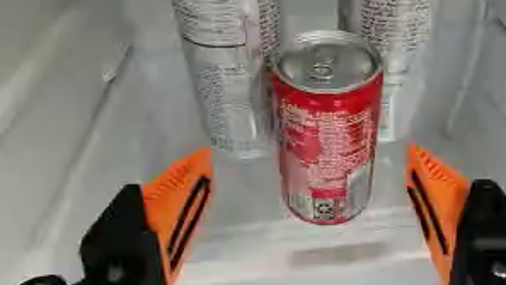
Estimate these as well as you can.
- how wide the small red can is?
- It's about 5.0 cm across.
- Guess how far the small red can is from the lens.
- Approximately 19.6 cm.
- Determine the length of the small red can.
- My estimate is 10.7 cm.
